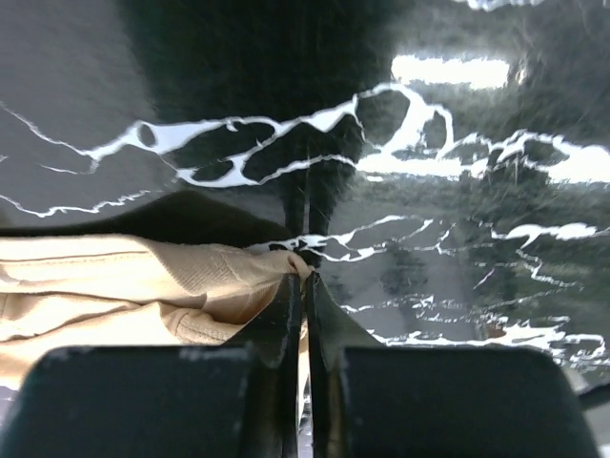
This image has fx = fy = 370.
**From the wrist camera view, is the tan cloth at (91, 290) on the gripper's left side? Answer yes or no.**
Yes.

**How far in the gripper's pointing direction does the tan cloth lie beyond the fingertips?**
6 millimetres.

